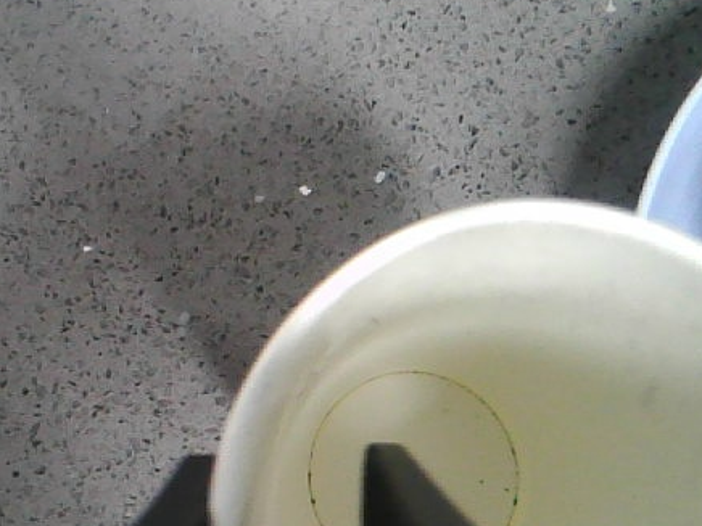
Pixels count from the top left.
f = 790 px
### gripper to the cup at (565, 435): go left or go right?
right

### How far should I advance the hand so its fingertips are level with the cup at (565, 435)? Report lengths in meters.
0.04 meters

